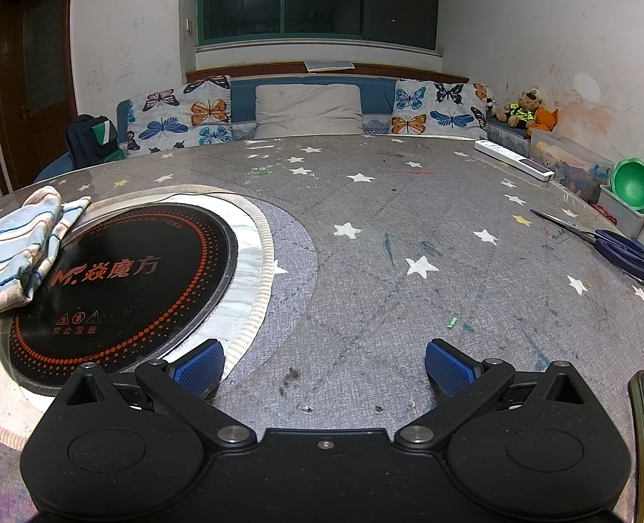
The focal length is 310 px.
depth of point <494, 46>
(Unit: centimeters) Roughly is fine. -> 154
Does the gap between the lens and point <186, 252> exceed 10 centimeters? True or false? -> True
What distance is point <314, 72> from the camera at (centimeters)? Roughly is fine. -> 174
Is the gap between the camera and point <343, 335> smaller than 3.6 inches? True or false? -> False
